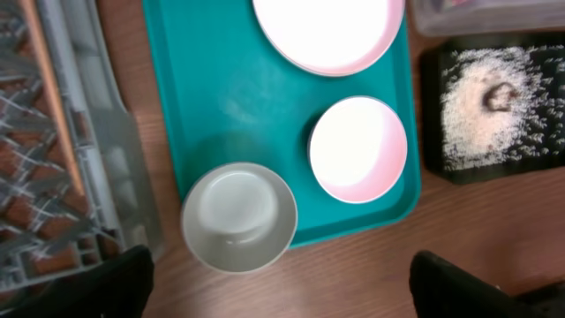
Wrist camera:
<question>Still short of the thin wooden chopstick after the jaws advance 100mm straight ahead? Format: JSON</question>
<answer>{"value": true}</answer>
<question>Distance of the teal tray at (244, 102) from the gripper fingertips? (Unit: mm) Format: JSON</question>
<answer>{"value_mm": 265}</answer>
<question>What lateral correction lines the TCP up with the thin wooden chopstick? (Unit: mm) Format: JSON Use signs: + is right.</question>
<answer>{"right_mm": -219}</answer>
